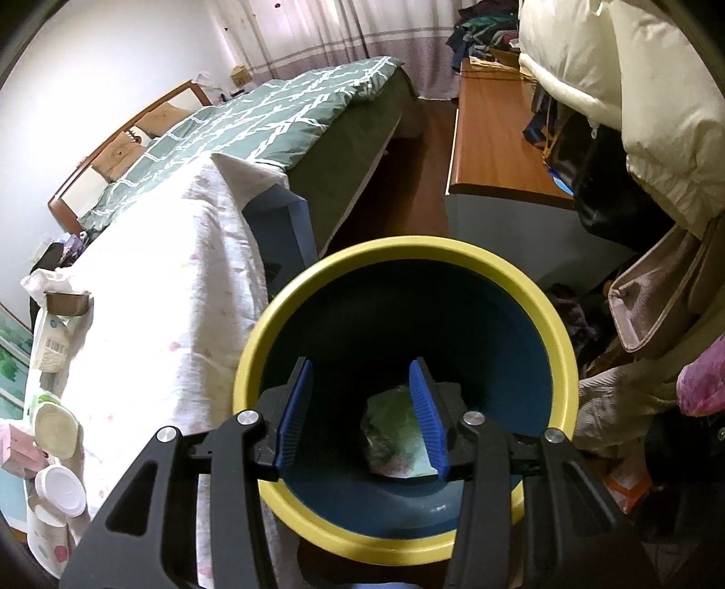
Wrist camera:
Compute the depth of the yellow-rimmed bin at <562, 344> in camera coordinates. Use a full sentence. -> The depth of the yellow-rimmed bin at <562, 344> is 15 cm.
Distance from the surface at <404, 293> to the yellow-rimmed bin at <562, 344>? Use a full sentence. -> distance from the yellow-rimmed bin at <562, 344> to the surface at <404, 293> is roughly 15 cm
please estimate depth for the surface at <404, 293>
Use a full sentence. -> In camera coordinates, the surface at <404, 293> has a depth of 25 cm.
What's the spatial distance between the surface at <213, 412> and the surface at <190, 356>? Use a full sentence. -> From the surface at <213, 412> to the surface at <190, 356> it is 4 cm.
